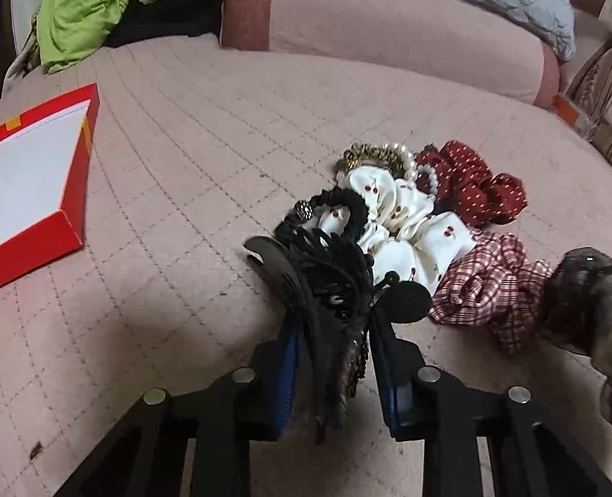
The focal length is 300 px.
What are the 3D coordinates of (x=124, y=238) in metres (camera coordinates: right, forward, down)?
(-0.116, 0.165, -0.005)

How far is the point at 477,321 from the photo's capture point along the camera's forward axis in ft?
0.46

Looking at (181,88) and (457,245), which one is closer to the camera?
(457,245)

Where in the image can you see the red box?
(66, 227)

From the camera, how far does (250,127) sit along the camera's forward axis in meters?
0.26

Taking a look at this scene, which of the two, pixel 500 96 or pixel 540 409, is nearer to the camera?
pixel 540 409

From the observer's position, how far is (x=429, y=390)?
68 mm

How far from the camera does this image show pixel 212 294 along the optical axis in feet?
0.50

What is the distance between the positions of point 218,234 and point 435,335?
0.14 metres

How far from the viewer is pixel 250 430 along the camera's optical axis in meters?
0.07

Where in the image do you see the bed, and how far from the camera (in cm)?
[154, 168], 20.9 cm

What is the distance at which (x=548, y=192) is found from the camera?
0.26 meters

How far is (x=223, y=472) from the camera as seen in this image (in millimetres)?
47

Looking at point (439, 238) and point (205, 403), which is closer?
point (205, 403)

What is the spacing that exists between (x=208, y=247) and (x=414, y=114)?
0.945 feet

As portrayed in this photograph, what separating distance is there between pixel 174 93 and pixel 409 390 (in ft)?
1.20

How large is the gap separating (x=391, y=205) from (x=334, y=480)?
148mm

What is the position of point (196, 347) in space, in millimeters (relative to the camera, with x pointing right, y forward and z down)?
(-53, 132, 47)

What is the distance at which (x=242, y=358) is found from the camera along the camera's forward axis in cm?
13.1
